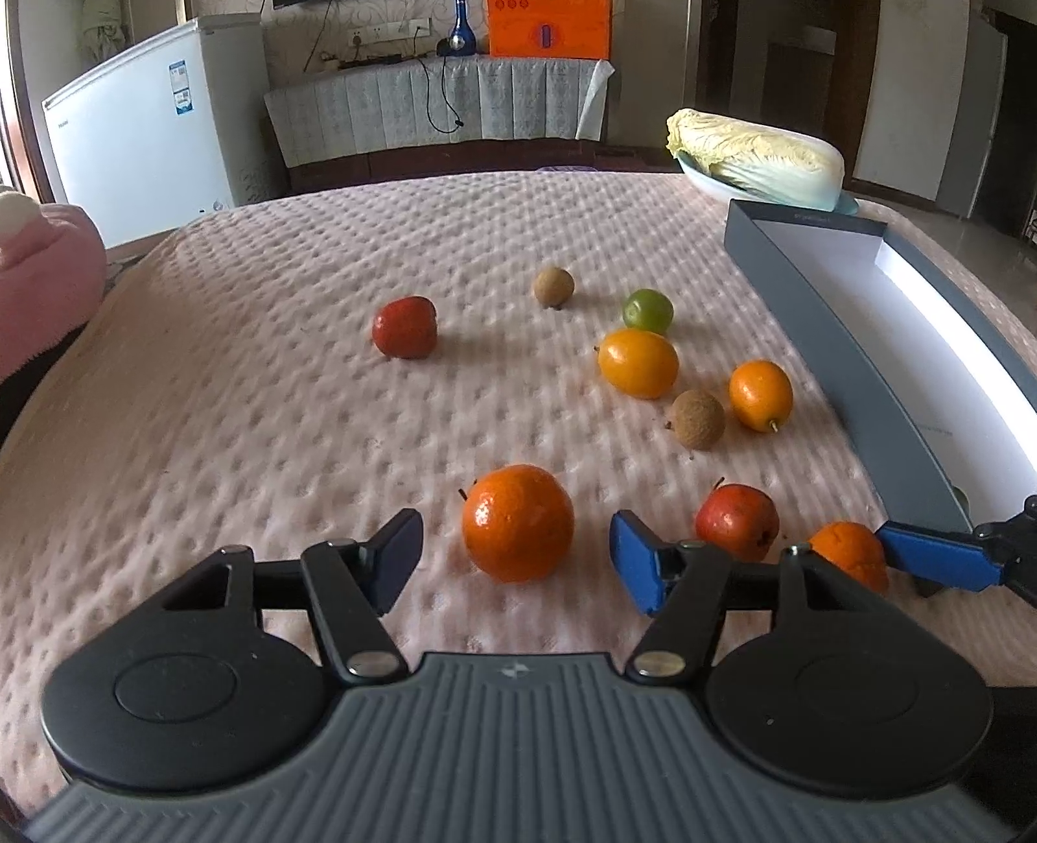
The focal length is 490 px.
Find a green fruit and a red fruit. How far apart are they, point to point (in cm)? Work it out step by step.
Green fruit: pixel (646, 311), depth: about 25.3 cm
Red fruit: pixel (405, 326), depth: about 24.0 cm
Gap across the image: about 12.7 cm
Depth gap = 25.3 - 24.0 = 1.3 cm
Distance = sqrt(gap across the image^2 + depth gap^2) = sqrt(12.7^2 + 1.3^2) = 12.8 cm
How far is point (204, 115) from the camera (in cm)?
112.3
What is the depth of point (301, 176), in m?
1.565
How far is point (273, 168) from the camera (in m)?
1.628
